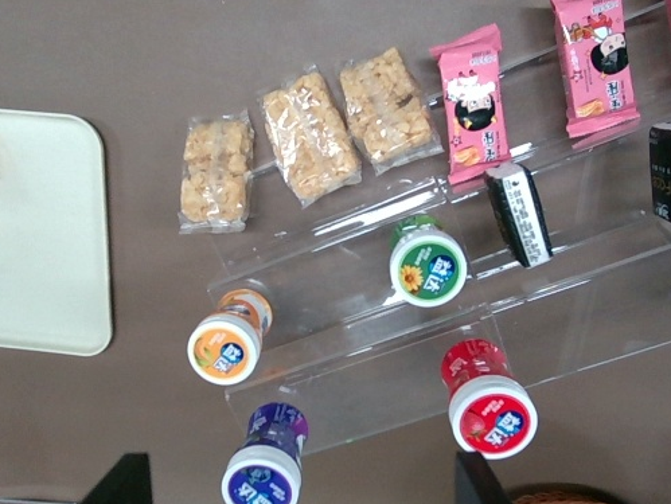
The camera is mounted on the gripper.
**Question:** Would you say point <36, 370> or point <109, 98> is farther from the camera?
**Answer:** Point <36, 370>

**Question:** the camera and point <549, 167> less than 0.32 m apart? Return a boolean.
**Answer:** False

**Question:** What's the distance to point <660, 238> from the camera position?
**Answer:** 0.519 m

